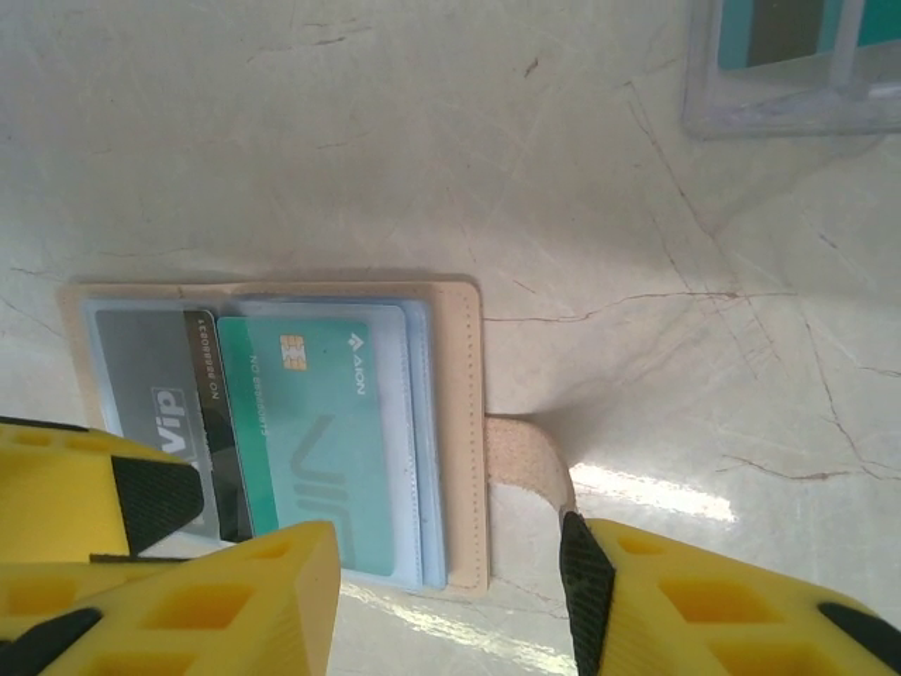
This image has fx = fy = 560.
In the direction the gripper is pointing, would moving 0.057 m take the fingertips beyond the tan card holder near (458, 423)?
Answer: Nope.
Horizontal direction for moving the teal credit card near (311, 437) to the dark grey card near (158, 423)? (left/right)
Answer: Left.
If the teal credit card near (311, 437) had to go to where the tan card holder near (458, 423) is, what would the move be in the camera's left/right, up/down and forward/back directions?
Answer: 0.05 m to the right, 0.01 m up, 0.01 m back.
